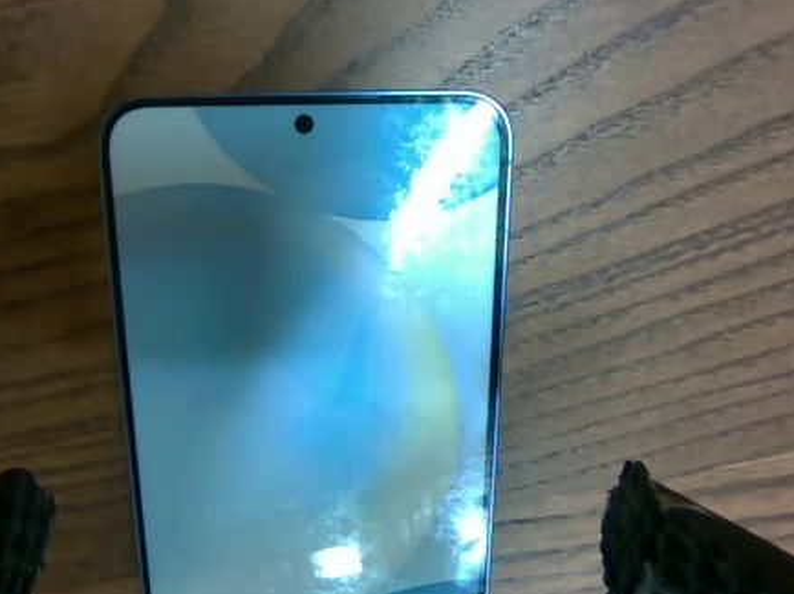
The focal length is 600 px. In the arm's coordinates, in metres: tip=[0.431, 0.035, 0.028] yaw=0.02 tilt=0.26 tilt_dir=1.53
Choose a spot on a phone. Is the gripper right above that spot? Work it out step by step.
Phone: pixel (306, 207)
Spot straight below the gripper: (327, 439)
Offset right in the image ≈ -0.004 m
Offset up in the image ≈ 0.046 m
Image right, in the arm's axes = (cos(yaw), sin(yaw)) = (cos(0.02), sin(0.02)) = (1.000, 0.020)
Image up, in the arm's axes = (-sin(yaw), cos(yaw)) = (-0.020, 1.000)
Move = offset right · image right + offset up · image up = -0.004 · (1.000, 0.020) + 0.046 · (-0.020, 1.000) = (-0.005, 0.046) m
Goal = tip + move = (0.431, 0.035) + (-0.005, 0.046) = (0.426, 0.081) m
Distance to move = √((-0.005)² + 0.046²) = 0.046 m
Lined up (within 0.02 m)? 0.046 ≥ 0.02, so no
